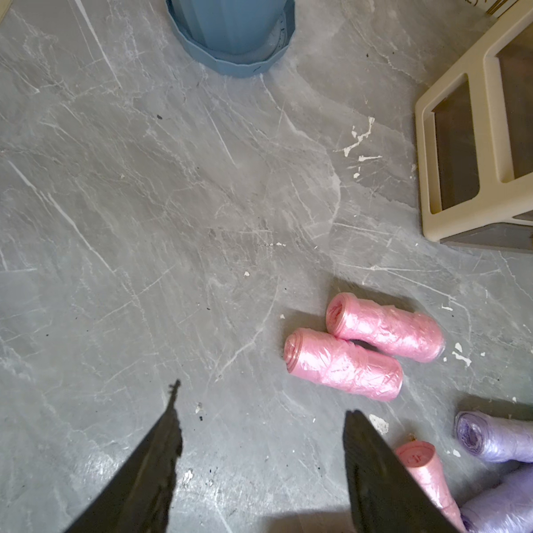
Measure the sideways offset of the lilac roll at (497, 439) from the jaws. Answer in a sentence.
To be in line with the lilac roll at (497, 439), the fingertips should slide 8.4 inches to the right.
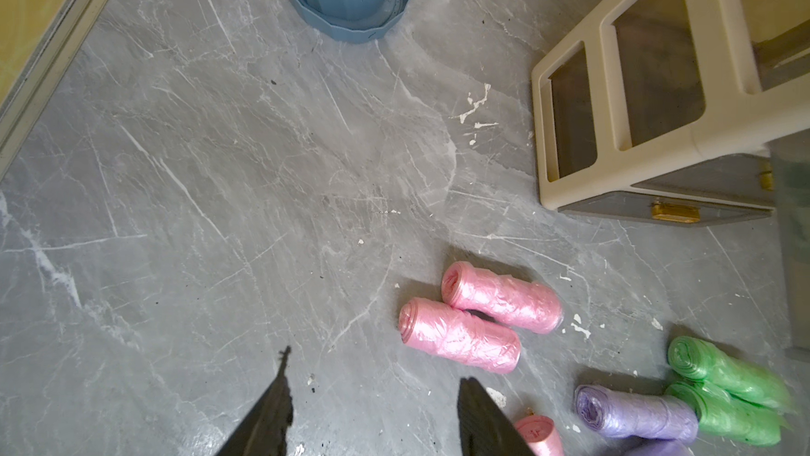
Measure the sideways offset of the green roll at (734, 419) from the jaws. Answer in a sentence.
To be in line with the green roll at (734, 419), the fingertips should slide 13.4 inches to the right.
